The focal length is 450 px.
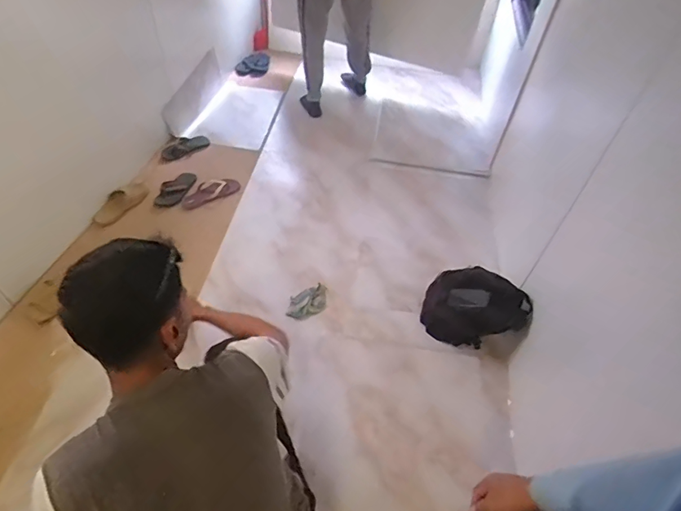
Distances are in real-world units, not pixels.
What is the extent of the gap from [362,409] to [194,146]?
1670 millimetres

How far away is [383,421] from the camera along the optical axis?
5.023 feet

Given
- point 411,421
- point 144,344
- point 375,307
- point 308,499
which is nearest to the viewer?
point 144,344

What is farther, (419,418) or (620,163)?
(419,418)

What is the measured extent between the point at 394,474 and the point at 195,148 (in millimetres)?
1892

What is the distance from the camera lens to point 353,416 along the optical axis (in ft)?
4.997

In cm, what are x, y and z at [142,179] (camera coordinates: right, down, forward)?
(-93.2, -36.0, 211.9)

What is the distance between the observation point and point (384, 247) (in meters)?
2.157

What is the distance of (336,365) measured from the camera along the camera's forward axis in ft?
5.288

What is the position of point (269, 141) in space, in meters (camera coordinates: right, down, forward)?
(-0.416, -0.671, 2.640)

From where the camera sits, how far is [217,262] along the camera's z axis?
1.896 m

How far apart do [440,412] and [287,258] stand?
2.810ft

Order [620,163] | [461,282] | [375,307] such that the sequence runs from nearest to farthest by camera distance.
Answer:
[620,163] → [461,282] → [375,307]

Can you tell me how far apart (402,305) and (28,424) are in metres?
1.379

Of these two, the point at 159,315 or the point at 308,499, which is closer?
the point at 159,315

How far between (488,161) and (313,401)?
170.6 centimetres

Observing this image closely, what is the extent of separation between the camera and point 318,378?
5.135 ft

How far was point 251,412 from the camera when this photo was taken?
83.1 cm

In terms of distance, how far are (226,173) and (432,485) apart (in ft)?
5.632

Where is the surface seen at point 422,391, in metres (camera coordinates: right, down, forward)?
(0.294, 0.486, 1.609)

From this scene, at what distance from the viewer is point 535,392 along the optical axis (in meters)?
1.748

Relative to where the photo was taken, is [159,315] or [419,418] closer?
[159,315]

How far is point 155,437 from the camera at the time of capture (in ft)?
2.493
